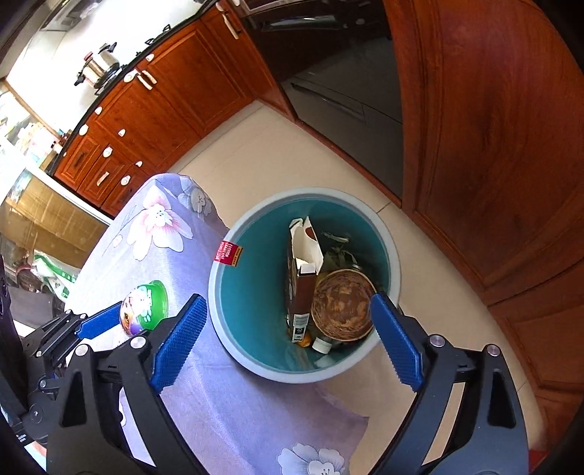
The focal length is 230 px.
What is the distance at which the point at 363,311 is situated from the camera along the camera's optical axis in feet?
1.020

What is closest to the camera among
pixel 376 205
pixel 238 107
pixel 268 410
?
pixel 268 410

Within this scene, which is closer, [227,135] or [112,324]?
[112,324]

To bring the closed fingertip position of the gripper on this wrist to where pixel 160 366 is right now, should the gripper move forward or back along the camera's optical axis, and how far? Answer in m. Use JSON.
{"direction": "back", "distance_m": 0.070}

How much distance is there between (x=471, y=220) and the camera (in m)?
0.312

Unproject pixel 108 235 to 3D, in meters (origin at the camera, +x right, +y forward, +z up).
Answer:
(-0.418, 0.399, -0.001)

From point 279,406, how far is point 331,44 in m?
0.610

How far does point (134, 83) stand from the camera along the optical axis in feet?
2.490

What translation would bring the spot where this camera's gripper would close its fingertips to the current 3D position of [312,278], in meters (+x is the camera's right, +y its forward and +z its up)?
(0.027, 0.138, -0.015)

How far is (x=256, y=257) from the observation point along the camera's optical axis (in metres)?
0.356

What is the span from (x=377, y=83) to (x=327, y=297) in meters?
0.376

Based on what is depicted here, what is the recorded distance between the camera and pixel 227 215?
0.964 meters

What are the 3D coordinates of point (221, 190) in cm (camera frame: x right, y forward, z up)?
(-32.8, 105.1, 22.2)

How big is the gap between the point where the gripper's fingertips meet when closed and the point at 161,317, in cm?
9.4

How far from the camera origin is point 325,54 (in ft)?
1.155

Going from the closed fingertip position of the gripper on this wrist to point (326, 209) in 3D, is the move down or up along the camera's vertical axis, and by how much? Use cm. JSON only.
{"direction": "up", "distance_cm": 7.1}

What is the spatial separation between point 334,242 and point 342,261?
0.052 m

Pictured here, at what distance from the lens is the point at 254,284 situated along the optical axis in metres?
0.365

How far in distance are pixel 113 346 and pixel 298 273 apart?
12.79 inches

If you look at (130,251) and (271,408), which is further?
(130,251)

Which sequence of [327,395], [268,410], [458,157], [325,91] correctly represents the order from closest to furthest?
[268,410]
[458,157]
[327,395]
[325,91]

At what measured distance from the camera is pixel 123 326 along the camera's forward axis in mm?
127

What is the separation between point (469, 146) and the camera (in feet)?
0.721

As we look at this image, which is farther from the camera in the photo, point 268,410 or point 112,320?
point 268,410

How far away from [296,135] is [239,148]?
33.7 cm

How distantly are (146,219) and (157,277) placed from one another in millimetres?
132

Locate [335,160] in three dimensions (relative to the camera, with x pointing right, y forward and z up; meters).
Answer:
(0.188, 0.846, 0.299)
